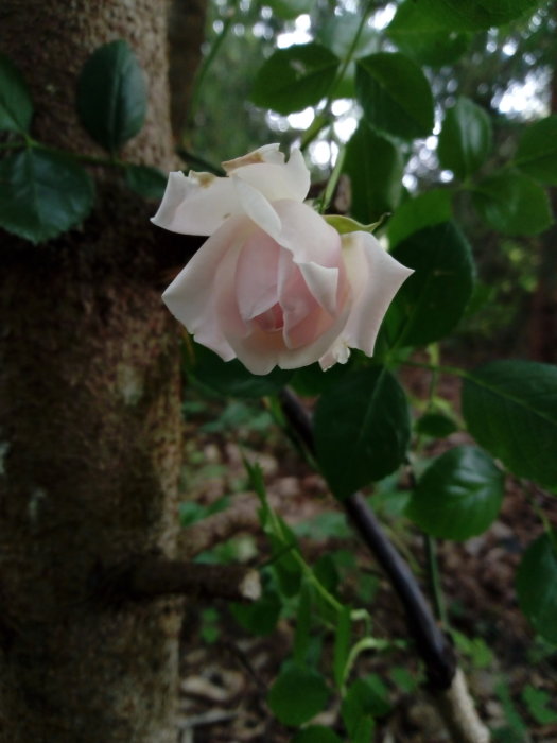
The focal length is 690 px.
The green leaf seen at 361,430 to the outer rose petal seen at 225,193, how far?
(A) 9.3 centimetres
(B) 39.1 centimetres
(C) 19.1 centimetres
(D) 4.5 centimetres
(A)

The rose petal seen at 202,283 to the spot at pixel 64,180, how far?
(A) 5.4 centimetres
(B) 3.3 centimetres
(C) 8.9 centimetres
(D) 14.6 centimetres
(C)

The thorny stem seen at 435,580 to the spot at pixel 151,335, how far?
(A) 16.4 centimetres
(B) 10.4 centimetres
(A)

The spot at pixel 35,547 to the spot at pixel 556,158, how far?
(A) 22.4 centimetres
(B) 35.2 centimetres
(A)

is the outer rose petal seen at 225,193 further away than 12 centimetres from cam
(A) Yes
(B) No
(A)

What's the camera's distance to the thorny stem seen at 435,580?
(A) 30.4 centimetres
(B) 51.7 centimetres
(A)

